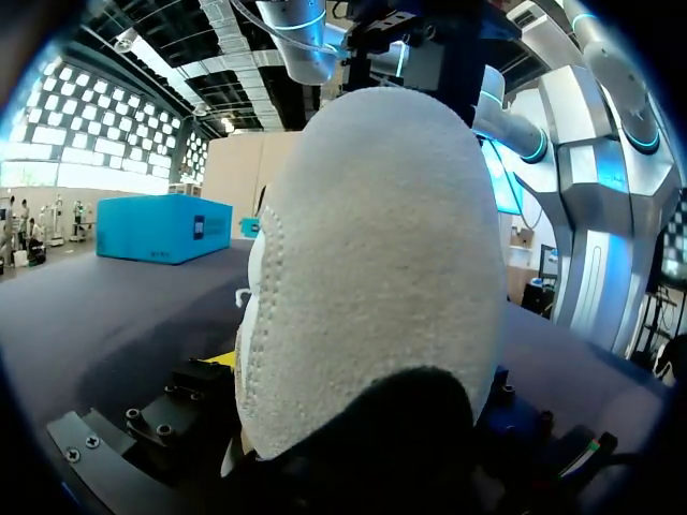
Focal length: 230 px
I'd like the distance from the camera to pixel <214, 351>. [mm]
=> 140 millimetres
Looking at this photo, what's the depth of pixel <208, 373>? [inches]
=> 2.4 inches
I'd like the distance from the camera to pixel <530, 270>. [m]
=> 2.041 metres
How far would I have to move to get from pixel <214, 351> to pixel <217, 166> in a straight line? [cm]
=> 280.1 centimetres
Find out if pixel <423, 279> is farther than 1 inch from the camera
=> Yes
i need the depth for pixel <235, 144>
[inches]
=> 86.6 inches
